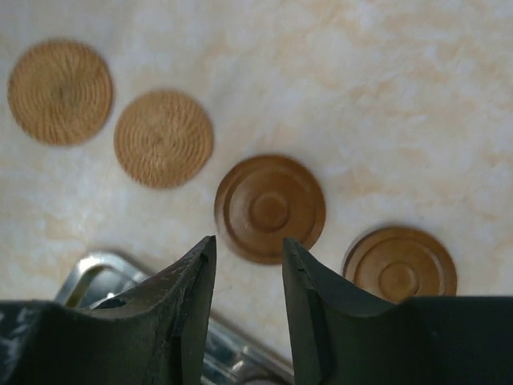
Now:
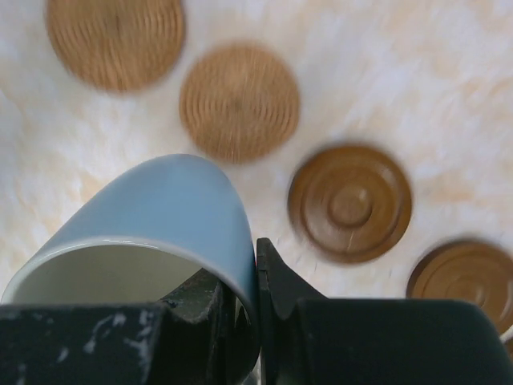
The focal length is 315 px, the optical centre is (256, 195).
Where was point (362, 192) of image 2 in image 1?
[279, 195]
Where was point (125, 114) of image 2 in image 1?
[74, 161]
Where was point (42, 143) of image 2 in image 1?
[12, 194]
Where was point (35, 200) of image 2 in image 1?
[9, 243]
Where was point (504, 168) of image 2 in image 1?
[407, 157]
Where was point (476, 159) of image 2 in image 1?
[378, 152]
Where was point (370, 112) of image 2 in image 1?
[273, 128]
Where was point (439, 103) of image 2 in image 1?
[332, 110]
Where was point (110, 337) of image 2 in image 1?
on the gripper
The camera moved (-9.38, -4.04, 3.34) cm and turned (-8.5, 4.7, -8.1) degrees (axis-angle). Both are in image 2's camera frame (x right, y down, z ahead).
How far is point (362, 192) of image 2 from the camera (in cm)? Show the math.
In image 1: (279, 195)
Lens distortion: small
With the camera's turn undone = (279, 195) rotated by (8.5, -4.7, 8.1) degrees = (256, 150)
Parallax in x = 256 − 362 = -106 px
Pixels from centre = 256 − 256 = 0 px
Depth = (focal length × move right − pixels from centre × move ahead) / parallax = (315 × (-9.38) − 0 × 3.34) / (-106) = (-2954.7 − 0) / (-106) = -2954.7 / (-106) = 27.9 cm
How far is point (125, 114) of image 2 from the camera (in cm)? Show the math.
In image 1: (74, 161)
Lens distortion: small
With the camera's turn undone = (74, 161) rotated by (8.5, -4.7, 8.1) degrees = (41, 80)
Parallax in x = 41 − 125 = -84 px
Pixels from centre = 41 − 256 = -215 px
Depth = (focal length × move right − pixels from centre × move ahead) / parallax = (315 × (-9.38) − (-215) × 3.34) / (-84) = (-2954.7 − (-718.1)) / (-84) = -2236.6 / (-84) = 26.6 cm
